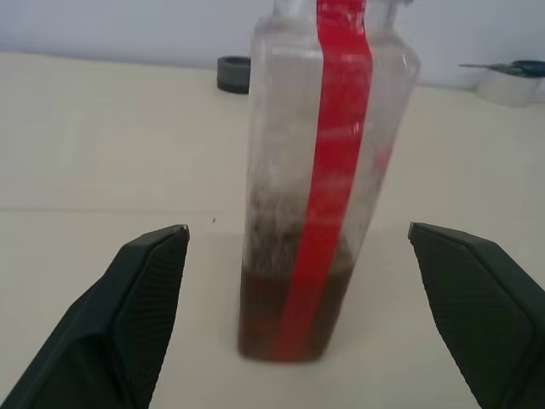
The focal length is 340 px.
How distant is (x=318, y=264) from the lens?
0.121 meters

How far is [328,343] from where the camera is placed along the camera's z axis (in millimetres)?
153

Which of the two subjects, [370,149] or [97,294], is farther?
[370,149]

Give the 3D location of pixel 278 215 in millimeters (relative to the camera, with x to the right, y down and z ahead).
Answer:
(2, 3, 111)

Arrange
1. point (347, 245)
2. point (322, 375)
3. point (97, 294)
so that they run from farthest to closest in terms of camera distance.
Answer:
point (322, 375)
point (347, 245)
point (97, 294)

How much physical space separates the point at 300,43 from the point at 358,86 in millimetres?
19

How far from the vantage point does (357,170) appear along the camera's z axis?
10.4 centimetres

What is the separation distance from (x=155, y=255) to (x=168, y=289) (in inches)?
0.45

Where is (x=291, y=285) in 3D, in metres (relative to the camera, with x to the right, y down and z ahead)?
(0.007, 0.029, 0.126)

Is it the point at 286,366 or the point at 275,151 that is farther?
the point at 286,366

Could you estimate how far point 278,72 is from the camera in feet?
0.291

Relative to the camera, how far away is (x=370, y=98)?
9.3 centimetres

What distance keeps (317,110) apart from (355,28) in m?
0.024

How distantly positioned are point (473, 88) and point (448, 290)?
67.1 centimetres

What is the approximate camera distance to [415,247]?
99 mm

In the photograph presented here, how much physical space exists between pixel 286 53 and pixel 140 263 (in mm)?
62

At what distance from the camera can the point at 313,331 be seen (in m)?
0.140

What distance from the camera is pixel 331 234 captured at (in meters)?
0.115

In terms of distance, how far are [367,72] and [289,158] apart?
32mm

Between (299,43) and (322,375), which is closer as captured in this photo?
(299,43)

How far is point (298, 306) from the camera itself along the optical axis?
13.1 centimetres

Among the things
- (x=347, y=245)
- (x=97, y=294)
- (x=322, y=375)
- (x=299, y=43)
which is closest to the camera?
(x=97, y=294)

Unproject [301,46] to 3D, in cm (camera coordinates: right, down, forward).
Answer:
(0.8, -4.2, 8.7)
